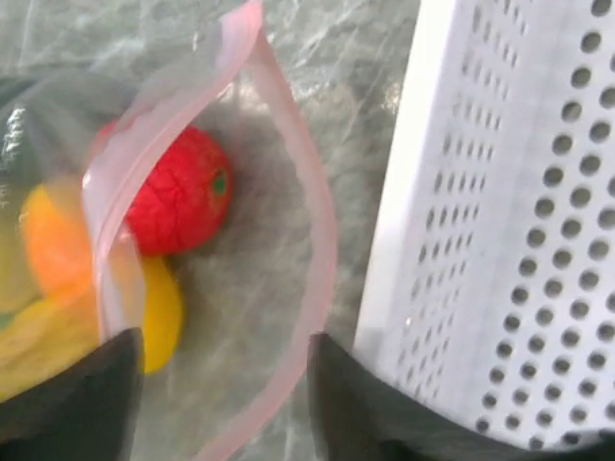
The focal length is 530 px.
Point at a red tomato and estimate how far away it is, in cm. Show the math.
Pixel: (180, 189)
Edge pixels: (144, 255), (223, 149)
Size in the image = √((223 − 144)² + (255 − 149)²) = 132 px
Real size ≈ 6.2 cm
Distance = focal length × real size ÷ size in the image = 530 × 6.2 ÷ 132 = 24.9 cm
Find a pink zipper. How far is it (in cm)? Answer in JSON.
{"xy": [323, 248], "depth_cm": 25.6}
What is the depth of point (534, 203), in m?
0.205
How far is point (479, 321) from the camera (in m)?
0.223
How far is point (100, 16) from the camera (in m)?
0.296
